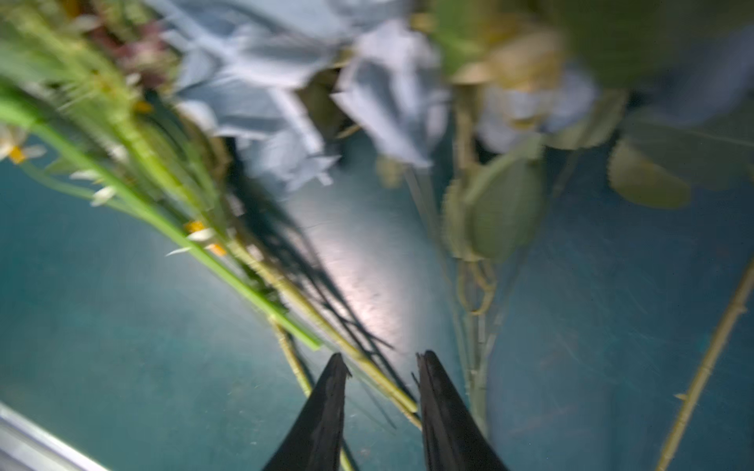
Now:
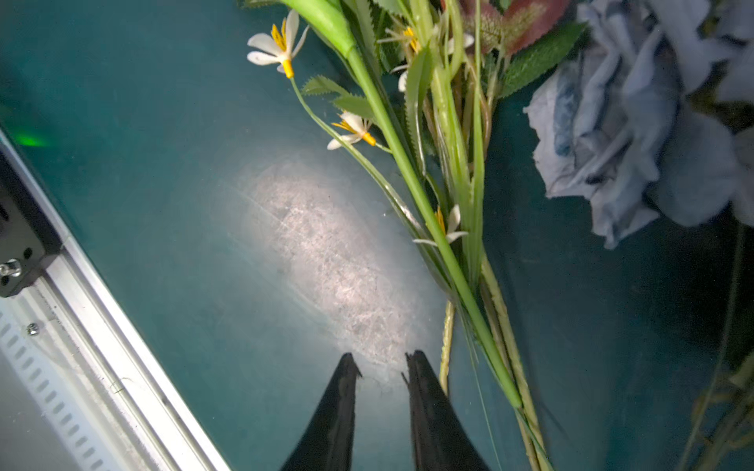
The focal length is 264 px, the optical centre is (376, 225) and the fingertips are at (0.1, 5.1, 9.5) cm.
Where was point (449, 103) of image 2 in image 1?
[142, 132]
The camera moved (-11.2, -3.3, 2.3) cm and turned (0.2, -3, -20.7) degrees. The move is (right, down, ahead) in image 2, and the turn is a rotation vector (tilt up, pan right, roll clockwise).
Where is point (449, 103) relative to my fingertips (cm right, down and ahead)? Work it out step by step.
In image 1: (142, 132)
Lens distortion: small
Corrected for the turn = (142, 132) rotated by (-0.2, 3, 20.7) degrees = (211, 65)
Disparity in x = 211 - 449 = -238 px
Pixels from centre = 211 - 376 = -165 px
Depth = (focal length * move right - pixels from centre * move ahead) / disparity = (264 * (-11.2) - (-165) * 2.3) / (-238) = (-2956.8 - (-379.5)) / (-238) = -2577.3 / (-238) = 10.8 cm
Right of the camera: about 3.0 cm
Down from the camera: about -4.6 cm
Offset = (right, down, depth) - fingertips = (3.0, -4.6, 10.8) - (0.1, 5.1, 9.5) = (2.9, -9.7, 1.3) cm
Would the fingertips close on that exact spot? no
